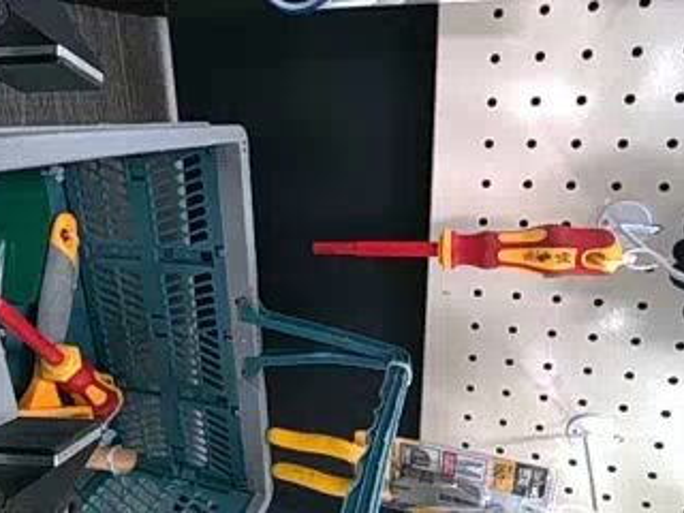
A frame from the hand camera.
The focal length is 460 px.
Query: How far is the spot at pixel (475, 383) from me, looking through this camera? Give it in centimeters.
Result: Around 39.6 centimeters
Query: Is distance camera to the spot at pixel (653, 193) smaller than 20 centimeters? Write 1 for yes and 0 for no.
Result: 0
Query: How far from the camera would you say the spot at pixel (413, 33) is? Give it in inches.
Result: Around 14.7 inches
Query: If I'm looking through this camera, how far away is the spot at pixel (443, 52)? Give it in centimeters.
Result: Around 33.2 centimeters
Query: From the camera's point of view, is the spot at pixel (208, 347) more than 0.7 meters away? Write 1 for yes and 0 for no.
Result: 0
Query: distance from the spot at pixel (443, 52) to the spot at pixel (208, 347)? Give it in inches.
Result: Around 10.9 inches
